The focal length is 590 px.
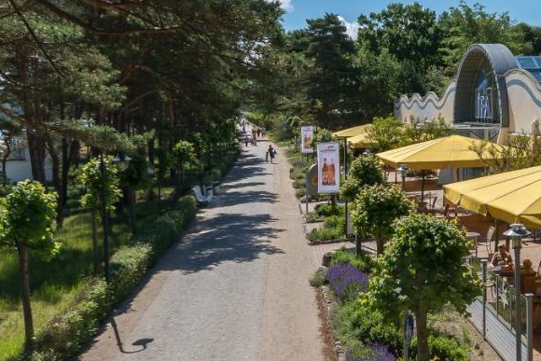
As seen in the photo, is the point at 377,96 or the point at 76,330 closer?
the point at 76,330

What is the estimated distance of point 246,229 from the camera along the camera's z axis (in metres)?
22.0

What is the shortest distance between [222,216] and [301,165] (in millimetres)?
17235

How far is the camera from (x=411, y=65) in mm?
52030

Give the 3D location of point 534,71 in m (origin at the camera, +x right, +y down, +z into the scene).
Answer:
(8.55, -3.56, 18.48)

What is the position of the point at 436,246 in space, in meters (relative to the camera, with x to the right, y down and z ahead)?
(1.86, 0.71, 6.73)

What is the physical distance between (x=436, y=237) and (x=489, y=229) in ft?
30.8

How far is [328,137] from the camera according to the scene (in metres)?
25.4

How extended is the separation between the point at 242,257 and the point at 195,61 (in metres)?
9.07

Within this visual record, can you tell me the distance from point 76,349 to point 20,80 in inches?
197

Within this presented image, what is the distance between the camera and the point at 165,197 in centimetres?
3253

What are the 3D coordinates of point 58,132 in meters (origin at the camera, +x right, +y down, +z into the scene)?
(-3.95, -0.93, 10.96)

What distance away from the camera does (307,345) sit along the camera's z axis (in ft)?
35.4

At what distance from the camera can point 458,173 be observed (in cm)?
2462

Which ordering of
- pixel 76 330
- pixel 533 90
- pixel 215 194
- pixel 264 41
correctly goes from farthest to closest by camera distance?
pixel 215 194 > pixel 533 90 > pixel 76 330 > pixel 264 41

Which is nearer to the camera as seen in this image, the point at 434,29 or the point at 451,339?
the point at 451,339

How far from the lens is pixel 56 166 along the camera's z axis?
27.2 m

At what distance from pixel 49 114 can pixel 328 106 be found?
3918 cm

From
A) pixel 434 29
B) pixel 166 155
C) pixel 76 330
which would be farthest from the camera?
pixel 434 29

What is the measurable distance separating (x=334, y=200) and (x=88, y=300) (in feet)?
35.7

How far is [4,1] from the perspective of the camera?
8830mm

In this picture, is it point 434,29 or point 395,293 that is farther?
point 434,29

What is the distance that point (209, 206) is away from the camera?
28.3 m
